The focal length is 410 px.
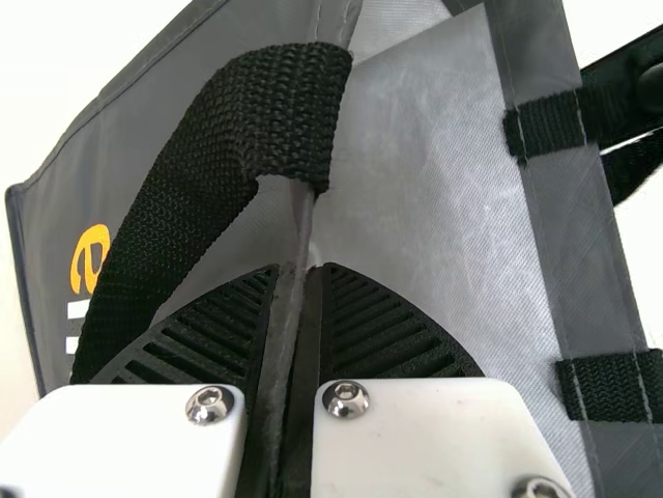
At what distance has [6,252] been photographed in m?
0.368

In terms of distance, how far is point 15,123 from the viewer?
404 millimetres

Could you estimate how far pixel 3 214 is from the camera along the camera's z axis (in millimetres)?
374

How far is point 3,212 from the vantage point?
37.5 cm
